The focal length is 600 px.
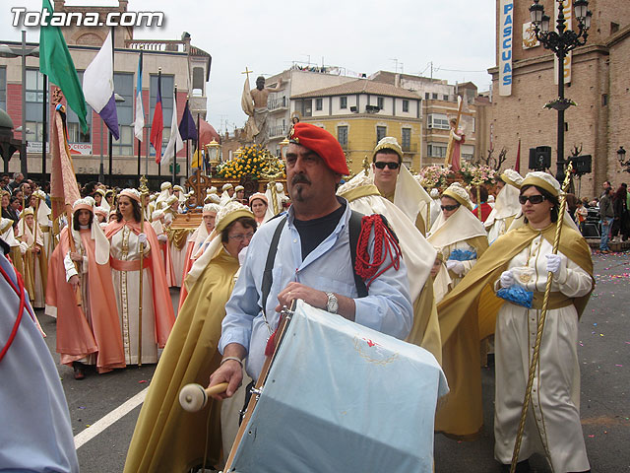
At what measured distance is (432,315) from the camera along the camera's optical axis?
376 centimetres

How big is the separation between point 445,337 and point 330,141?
2.59 meters

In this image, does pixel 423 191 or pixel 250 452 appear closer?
pixel 250 452

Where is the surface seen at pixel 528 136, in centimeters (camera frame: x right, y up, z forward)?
(1461, 685, 4147)

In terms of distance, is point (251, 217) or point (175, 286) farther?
point (175, 286)

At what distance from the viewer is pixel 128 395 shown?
615 cm

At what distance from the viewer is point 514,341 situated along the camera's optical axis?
4.47 m

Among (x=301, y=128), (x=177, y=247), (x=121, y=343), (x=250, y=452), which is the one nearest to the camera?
(x=250, y=452)

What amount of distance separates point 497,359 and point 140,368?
4.45 meters

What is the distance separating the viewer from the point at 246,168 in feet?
54.3

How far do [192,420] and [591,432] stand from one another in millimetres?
3384

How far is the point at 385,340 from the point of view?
2229 millimetres

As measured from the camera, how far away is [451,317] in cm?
486

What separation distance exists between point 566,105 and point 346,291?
13857 millimetres

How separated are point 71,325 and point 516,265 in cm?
504

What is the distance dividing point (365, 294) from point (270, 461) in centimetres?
90

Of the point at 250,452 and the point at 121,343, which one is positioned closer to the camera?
the point at 250,452

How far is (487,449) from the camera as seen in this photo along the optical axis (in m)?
4.88

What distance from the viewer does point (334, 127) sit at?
6662 cm

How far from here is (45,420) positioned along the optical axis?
5.73ft

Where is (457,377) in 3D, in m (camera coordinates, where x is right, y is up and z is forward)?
(1.14, -1.13, 4.83)

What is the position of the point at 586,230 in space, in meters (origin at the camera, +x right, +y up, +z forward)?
(10.28, 0.24, 22.92)

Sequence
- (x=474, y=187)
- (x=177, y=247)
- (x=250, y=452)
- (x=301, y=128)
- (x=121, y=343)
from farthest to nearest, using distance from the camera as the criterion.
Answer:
(x=177, y=247), (x=474, y=187), (x=121, y=343), (x=301, y=128), (x=250, y=452)
